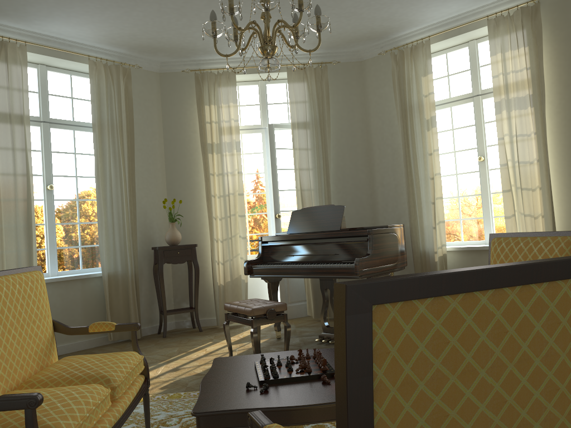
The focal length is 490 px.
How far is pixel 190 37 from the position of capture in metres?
5.94

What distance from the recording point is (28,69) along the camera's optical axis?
229 inches

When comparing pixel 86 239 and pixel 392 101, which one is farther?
pixel 392 101

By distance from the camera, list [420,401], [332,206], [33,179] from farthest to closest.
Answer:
1. [33,179]
2. [332,206]
3. [420,401]

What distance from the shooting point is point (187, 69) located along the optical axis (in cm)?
678

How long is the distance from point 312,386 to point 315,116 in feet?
16.2

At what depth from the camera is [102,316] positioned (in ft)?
19.4

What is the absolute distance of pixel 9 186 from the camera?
513 cm

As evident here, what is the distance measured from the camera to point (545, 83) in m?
5.31

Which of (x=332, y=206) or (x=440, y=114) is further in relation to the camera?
(x=440, y=114)

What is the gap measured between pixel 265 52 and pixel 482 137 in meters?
4.08

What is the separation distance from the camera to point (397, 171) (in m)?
6.55

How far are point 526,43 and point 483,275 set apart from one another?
5.22 metres

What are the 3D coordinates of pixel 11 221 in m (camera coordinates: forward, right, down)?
(5.11, -2.83, 0.08)

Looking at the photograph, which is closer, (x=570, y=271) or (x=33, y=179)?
(x=570, y=271)

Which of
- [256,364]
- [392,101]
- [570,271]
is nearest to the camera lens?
[570,271]

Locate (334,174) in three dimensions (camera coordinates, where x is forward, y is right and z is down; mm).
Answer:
(6812, 680, -542)

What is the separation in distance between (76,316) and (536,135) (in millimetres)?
5464

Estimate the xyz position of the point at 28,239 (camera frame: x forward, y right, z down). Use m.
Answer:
(5.13, -2.66, 0.26)

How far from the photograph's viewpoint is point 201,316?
666 centimetres

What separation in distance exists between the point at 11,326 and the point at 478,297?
2.32 meters

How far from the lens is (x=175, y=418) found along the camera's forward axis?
10.7ft

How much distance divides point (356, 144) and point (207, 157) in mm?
2056
